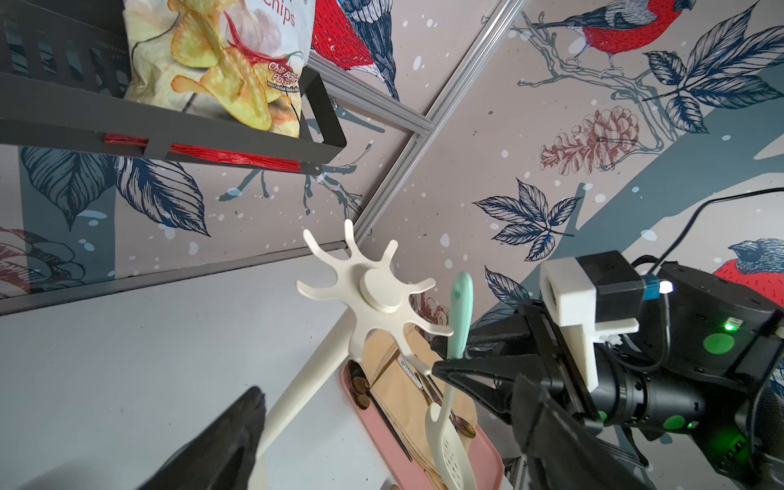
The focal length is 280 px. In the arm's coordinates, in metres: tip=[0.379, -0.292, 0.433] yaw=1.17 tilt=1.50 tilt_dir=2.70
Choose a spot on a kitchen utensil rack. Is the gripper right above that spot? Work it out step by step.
Kitchen utensil rack: pixel (373, 292)
Going straight down, the gripper lands: below the image
Offset right in the image ≈ 0.000 m
Offset up in the image ≈ 0.066 m
Image right, in the arm's axes = (cos(yaw), sin(yaw)) = (cos(1.17), sin(1.17)) = (0.390, 0.921)
Image up, in the arm's axes = (-sin(yaw), cos(yaw)) = (-0.921, 0.390)
Move = offset right × image right + offset up × image up = 0.000 × (0.390, 0.921) + 0.066 × (-0.921, 0.390) = (-0.061, 0.026) m
Target = tip + move = (0.379, -0.292) + (-0.061, 0.026) = (0.318, -0.266) m
Distance to move = √((-0.061)² + 0.026²) = 0.066 m
Lined up (within 0.02 m)? 0.066 ≥ 0.02, so no
